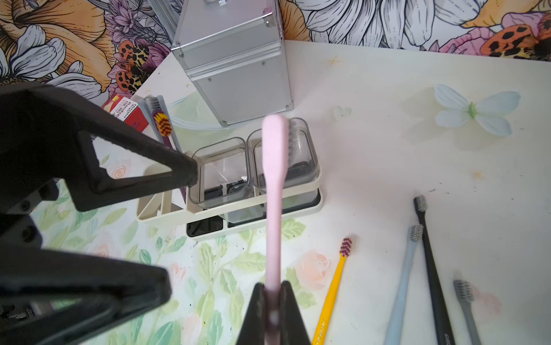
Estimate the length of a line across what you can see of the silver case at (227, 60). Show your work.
Physical size ≈ 16.3 cm
Edges: (181, 66), (285, 53)
Size in pixels = √((285 - 181)² + (66 - 53)²) = 105 px
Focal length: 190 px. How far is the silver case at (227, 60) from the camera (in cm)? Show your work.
Distance from the camera = focal length · physical size / size in pixels = 190 · 16.3 / 105 = 29.5 cm
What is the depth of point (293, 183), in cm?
21.1
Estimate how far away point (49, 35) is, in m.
0.452
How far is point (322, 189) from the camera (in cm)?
30.7
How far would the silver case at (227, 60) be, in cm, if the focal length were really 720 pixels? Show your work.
Distance from the camera = focal length · physical size / size in pixels = 720 · 16.3 / 105 = 111.8 cm
